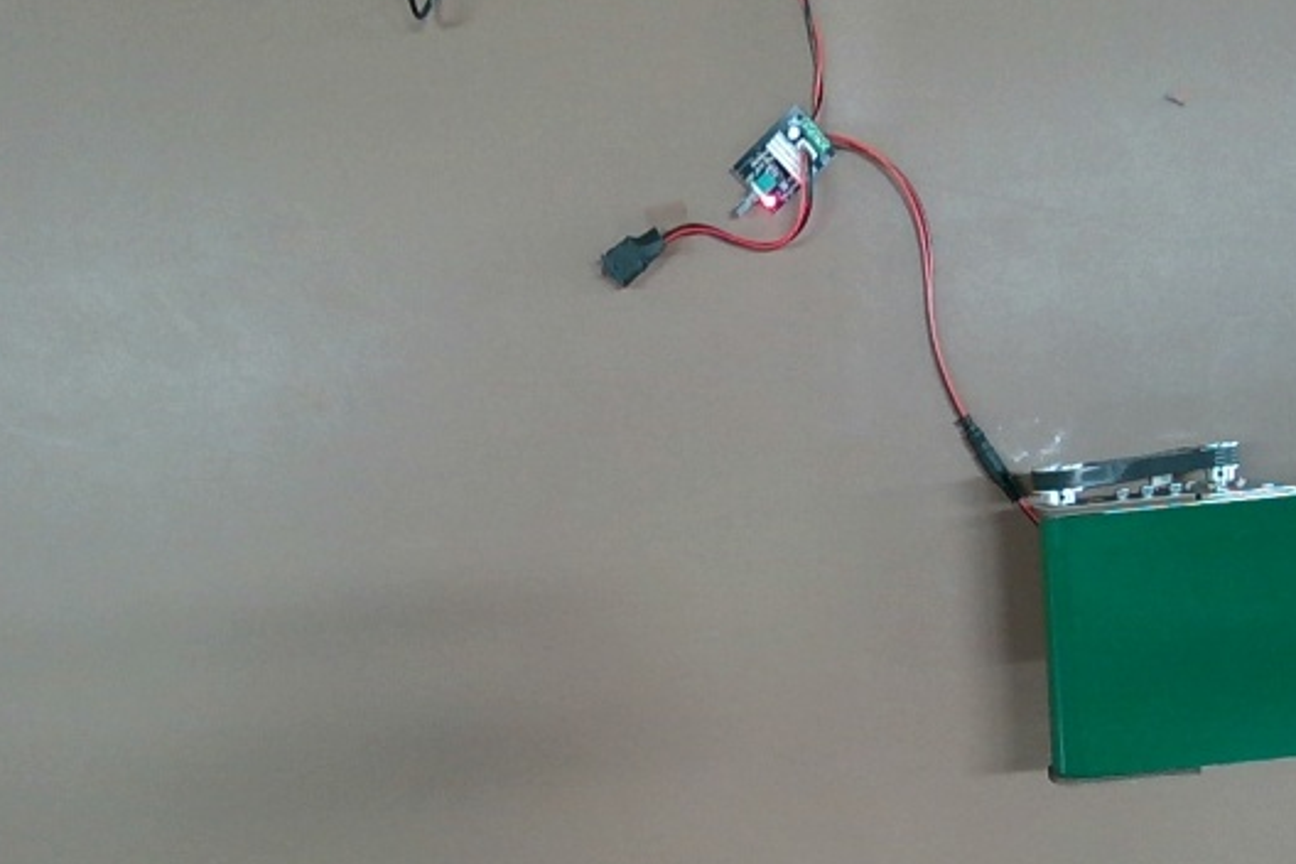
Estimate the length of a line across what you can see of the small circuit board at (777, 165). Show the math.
Real span ≈ 5.5 cm
Edge pixels: (744, 197), (818, 128)
Span in pixels = sqrt((818 - 744)^2 + (197 - 128)^2) = 101 px
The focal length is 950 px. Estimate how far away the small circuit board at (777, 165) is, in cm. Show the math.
Distance = focal length * real span / span in pixels = 950 * 5.5 / 101 = 51.7 cm
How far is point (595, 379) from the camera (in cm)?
56.9
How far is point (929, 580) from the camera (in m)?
0.585
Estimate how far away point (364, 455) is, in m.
0.579
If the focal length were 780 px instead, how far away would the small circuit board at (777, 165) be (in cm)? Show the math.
Distance = focal length * real span / span in pixels = 780 * 5.5 / 101 = 42.5 cm
